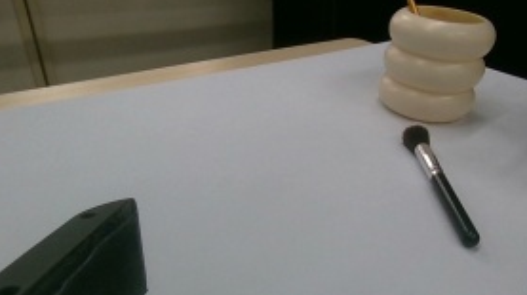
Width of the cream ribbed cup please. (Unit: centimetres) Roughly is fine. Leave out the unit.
10

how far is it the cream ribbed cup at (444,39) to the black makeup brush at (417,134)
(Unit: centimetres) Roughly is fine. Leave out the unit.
9

